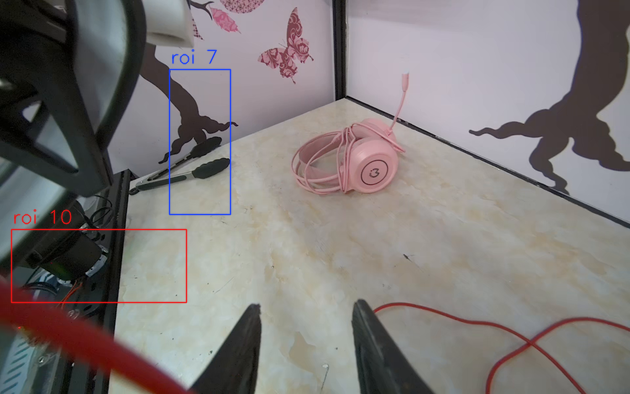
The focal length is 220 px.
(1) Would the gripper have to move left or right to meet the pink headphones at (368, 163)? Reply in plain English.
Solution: To reach the pink headphones at (368, 163), the hand has to go right.
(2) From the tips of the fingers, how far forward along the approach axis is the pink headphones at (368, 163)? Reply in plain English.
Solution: The pink headphones at (368, 163) lies ahead of the gripper tips, along the gripper axis, by 30 centimetres.
